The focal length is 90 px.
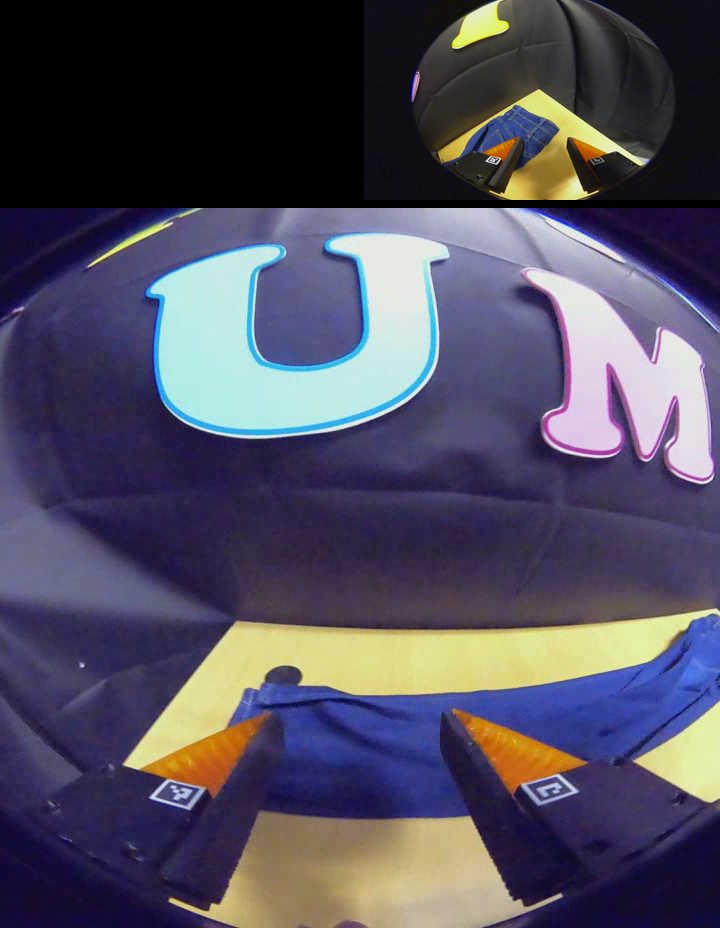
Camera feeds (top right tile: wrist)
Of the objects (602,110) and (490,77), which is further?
(602,110)

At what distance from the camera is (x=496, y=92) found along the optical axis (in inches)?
11.20

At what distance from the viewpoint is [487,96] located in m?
0.27

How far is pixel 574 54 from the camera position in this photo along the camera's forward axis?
384 millimetres

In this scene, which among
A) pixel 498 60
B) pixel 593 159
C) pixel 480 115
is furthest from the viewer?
pixel 480 115

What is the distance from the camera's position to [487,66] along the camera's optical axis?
208 mm

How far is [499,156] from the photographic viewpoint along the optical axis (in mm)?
78

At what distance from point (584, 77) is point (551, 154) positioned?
457 millimetres

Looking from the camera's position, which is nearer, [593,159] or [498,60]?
[593,159]

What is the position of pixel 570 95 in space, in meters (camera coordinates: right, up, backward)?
(0.170, 0.049, -0.527)

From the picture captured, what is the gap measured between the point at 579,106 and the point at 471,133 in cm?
66.0

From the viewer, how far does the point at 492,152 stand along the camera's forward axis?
82 mm

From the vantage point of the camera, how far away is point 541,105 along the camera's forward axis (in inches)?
13.27

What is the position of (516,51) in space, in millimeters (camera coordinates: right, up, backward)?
(-82, 182, -230)

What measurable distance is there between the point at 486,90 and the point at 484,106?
0.259ft

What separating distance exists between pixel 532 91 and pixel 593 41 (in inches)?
16.93

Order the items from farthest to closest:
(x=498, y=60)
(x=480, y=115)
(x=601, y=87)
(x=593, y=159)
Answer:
(x=601, y=87) → (x=480, y=115) → (x=498, y=60) → (x=593, y=159)

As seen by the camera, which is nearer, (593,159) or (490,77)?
(593,159)

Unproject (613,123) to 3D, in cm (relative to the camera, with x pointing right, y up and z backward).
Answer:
(49.4, -16.7, -45.6)

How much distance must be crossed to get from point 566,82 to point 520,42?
13.18 inches

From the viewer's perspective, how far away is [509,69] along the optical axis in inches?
10.16

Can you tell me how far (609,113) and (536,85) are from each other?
495mm

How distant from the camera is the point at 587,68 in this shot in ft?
1.33
